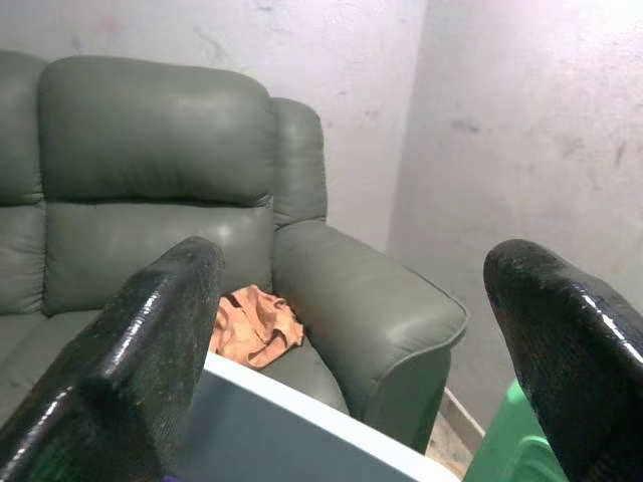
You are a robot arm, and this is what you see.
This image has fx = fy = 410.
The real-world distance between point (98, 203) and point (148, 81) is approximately 12.4 inches.
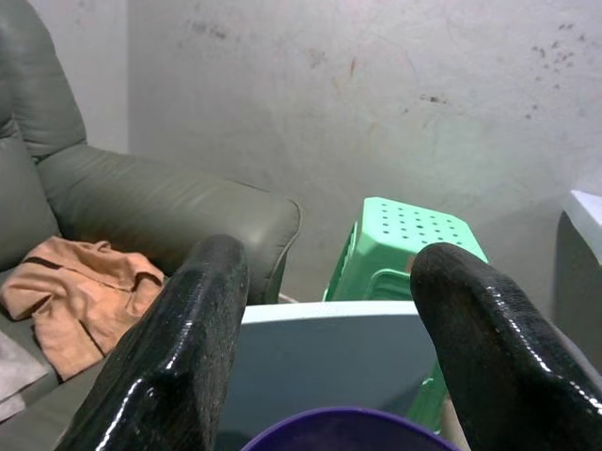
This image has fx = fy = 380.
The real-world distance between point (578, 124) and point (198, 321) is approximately 41.4 inches.
